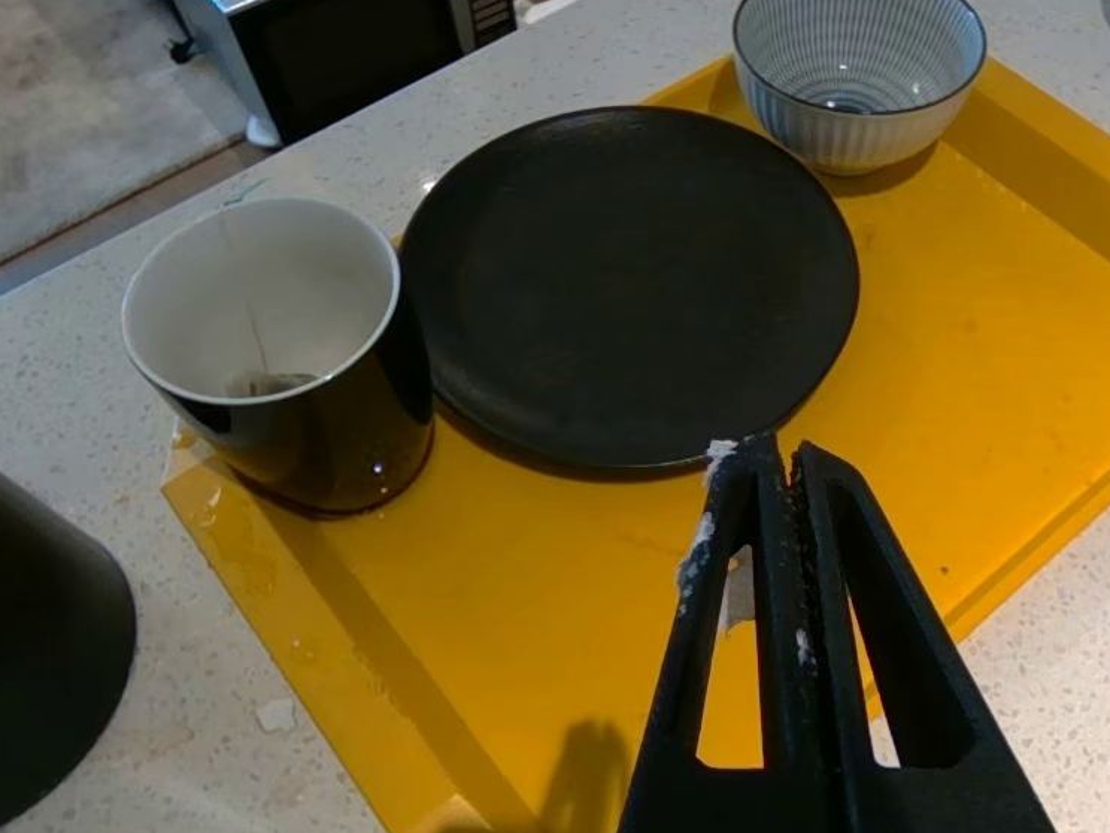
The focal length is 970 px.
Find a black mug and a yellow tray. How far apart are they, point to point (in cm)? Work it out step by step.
Black mug: at (273, 338), depth ≈ 37.6 cm
Yellow tray: at (460, 614), depth ≈ 37.0 cm
Offset in the image plane ≈ 13.0 cm
Depth offset = 37.6 - 37.0 = 0.6 cm
Total distance = √(offset in the image plane² + depth offset²) = √(13.0² + 0.6²) = 13.0 cm
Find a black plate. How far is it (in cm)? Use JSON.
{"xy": [631, 278], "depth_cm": 43.8}
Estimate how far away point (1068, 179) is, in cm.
46.1
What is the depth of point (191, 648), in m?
0.369
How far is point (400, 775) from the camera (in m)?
0.313
